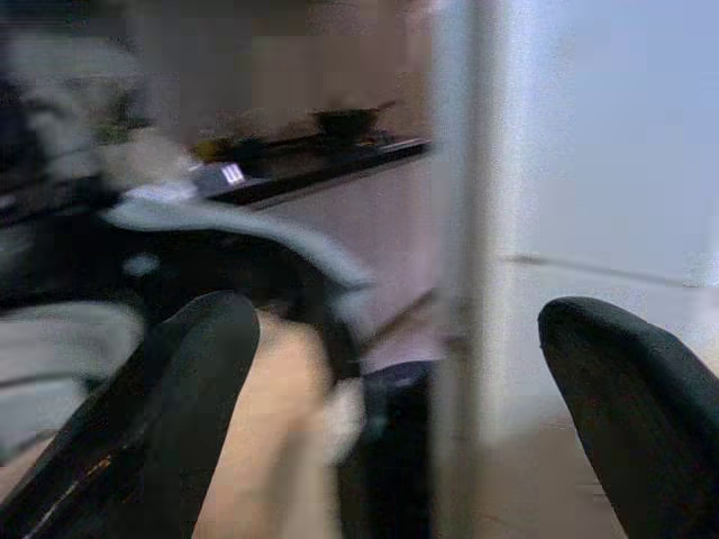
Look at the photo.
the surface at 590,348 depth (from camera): 8 centimeters
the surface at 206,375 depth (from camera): 7 centimeters
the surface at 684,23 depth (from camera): 22 centimeters
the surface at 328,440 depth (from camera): 30 centimeters
